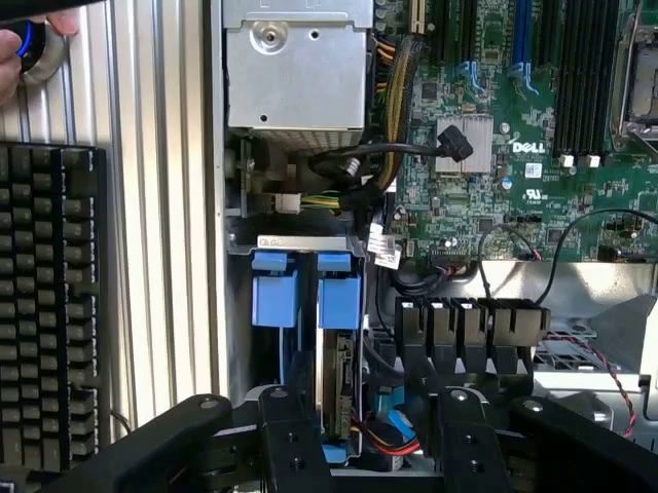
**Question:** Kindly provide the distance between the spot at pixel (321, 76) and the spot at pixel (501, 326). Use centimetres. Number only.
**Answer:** 19.9

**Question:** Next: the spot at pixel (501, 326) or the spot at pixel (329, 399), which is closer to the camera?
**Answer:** spot at pixel (329, 399)

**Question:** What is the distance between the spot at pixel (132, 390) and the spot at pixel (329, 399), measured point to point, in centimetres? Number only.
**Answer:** 26.7

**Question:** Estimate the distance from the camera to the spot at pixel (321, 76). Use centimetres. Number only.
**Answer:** 18.3

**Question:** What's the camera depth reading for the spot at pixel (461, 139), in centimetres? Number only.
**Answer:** 27.6

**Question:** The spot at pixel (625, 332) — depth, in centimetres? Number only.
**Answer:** 28.2

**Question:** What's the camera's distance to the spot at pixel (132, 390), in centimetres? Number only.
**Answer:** 39.7

